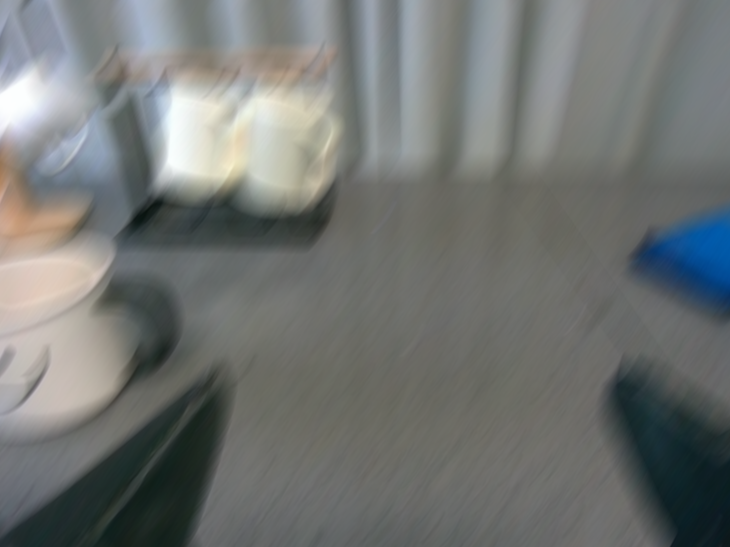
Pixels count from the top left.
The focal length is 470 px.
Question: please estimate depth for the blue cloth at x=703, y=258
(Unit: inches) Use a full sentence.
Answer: The blue cloth at x=703, y=258 appears at a camera distance of 16.9 in.

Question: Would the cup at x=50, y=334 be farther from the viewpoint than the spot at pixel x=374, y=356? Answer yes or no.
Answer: no

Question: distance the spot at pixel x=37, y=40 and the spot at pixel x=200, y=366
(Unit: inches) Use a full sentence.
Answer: The distance of the spot at pixel x=37, y=40 from the spot at pixel x=200, y=366 is about 24.6 in.

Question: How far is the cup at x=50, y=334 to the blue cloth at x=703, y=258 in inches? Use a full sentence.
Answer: The 3D distance between the cup at x=50, y=334 and the blue cloth at x=703, y=258 comes to 20.3 in.

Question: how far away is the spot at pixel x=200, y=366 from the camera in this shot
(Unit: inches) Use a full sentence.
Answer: The camera sees the spot at pixel x=200, y=366 at a depth of 13.6 in.

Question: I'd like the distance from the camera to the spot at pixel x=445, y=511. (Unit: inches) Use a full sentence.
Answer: From the viewpoint of this photo, the spot at pixel x=445, y=511 is 9.5 in away.

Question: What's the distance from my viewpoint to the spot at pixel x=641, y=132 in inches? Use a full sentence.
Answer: From the lens, the spot at pixel x=641, y=132 is about 29.2 in away.

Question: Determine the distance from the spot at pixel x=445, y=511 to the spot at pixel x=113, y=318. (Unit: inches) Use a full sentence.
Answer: A straight line from the spot at pixel x=445, y=511 to the spot at pixel x=113, y=318 would be 9.1 in long.

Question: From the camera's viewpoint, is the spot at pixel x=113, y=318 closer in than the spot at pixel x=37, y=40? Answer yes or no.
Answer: yes

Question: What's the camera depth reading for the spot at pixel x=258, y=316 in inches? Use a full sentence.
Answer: Seen from the camera, the spot at pixel x=258, y=316 lies at a depth of 15.8 in.

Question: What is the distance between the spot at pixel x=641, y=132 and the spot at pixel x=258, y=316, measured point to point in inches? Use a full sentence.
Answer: As the crow flies, the spot at pixel x=641, y=132 to the spot at pixel x=258, y=316 is 26.8 in.

